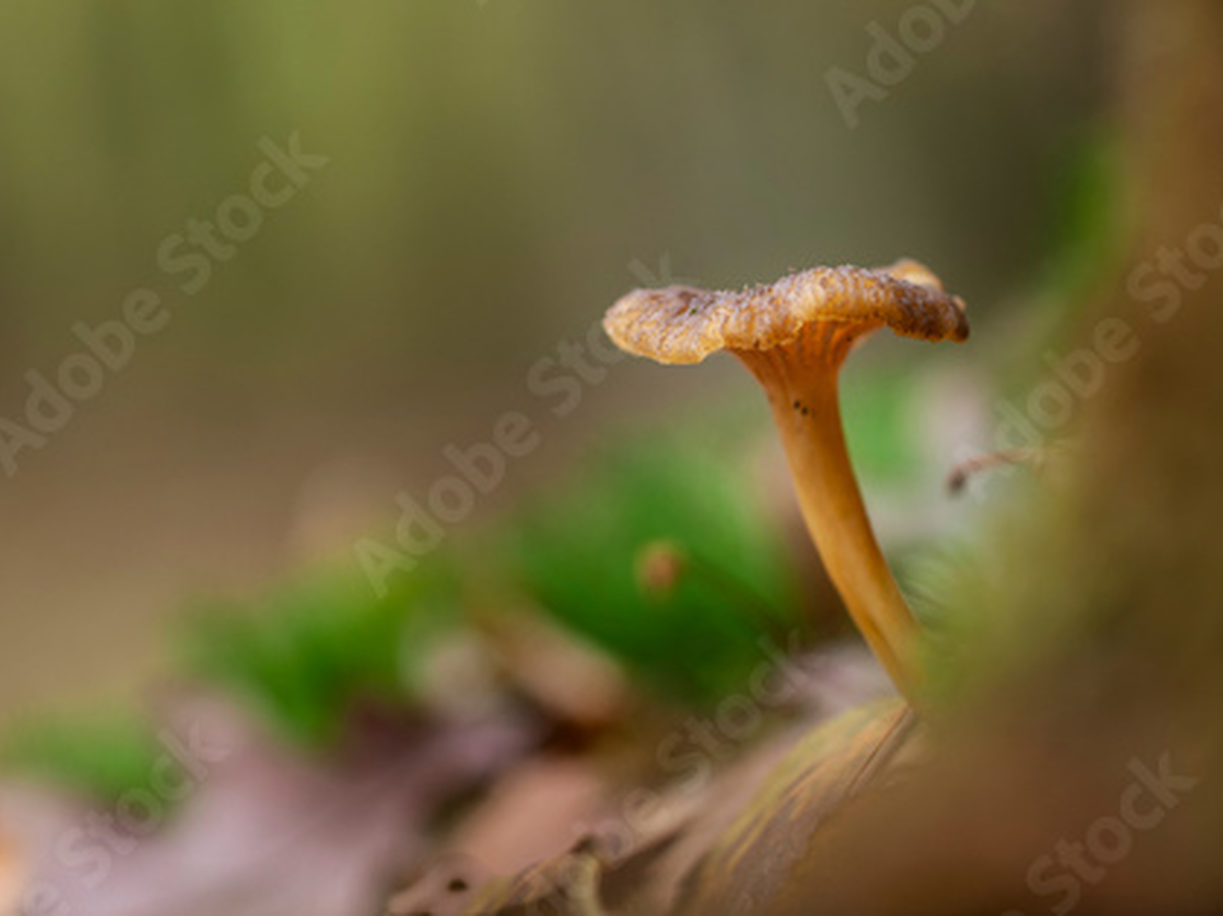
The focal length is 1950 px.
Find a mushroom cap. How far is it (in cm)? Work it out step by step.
Position in the image: (783, 313)
Edge pixels: (605, 328), (958, 299)
Span in the image = sqrt((958 - 605)^2 + (328 - 299)^2) = 354 px
True span: about 3.4 cm
Depth = focal length * true span / span in the image = 1950 * 3.4 / 354 = 18.7 cm
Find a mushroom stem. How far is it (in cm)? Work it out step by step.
Position in the image: (836, 497)
Edge pixels: (783, 348), (906, 695)
Span in the image = sqrt((906 - 783)^2 + (695 - 348)^2) = 368 px
True span: about 3.7 cm
Depth = focal length * true span / span in the image = 1950 * 3.7 / 368 = 19.6 cm
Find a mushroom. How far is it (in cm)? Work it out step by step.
Position in the image: (807, 401)
Edge pixels: (760, 287), (915, 692)
Span in the image = sqrt((915 - 760)^2 + (692 - 287)^2) = 434 px
True span: about 4.3 cm
Depth = focal length * true span / span in the image = 1950 * 4.3 / 434 = 19.3 cm
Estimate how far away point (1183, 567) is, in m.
0.171
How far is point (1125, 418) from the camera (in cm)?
17.1
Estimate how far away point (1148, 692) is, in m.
0.172
